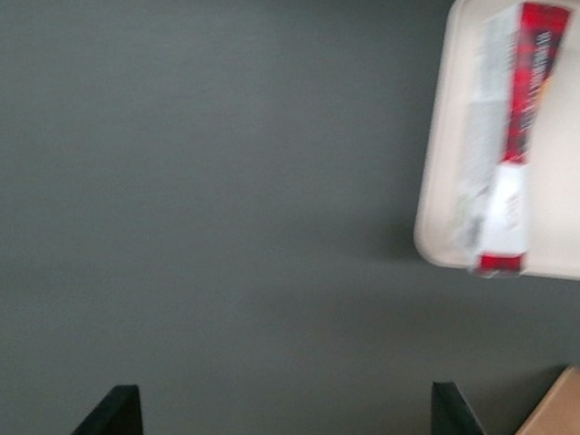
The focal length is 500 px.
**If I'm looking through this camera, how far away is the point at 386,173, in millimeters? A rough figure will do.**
Roughly 482 mm from the viewpoint.

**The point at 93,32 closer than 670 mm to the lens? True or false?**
true

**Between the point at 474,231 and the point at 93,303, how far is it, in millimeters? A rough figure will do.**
Estimated: 386 mm.

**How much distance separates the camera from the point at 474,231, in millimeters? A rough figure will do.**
About 457 mm from the camera.

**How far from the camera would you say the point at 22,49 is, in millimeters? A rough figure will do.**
It's 469 mm away.

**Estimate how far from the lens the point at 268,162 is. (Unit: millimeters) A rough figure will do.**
The camera is 483 mm from the point at 268,162.

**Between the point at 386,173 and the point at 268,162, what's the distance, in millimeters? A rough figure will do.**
Estimated: 115 mm.

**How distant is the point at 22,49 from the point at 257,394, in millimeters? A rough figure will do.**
About 408 mm.

